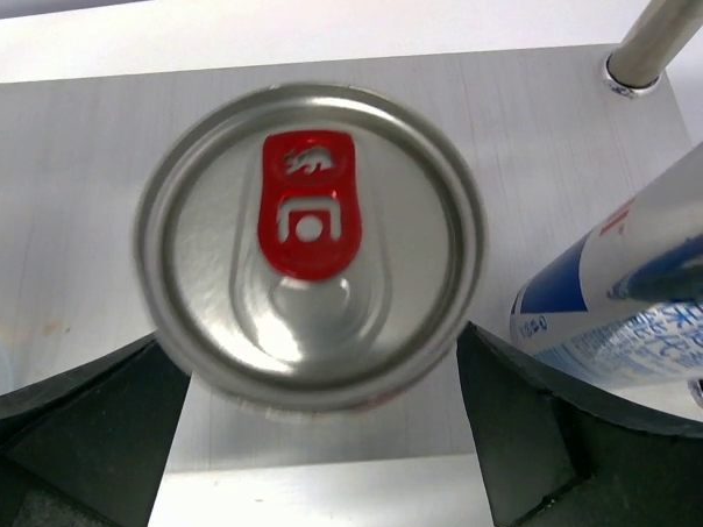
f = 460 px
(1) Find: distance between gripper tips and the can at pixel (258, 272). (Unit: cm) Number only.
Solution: 5.3
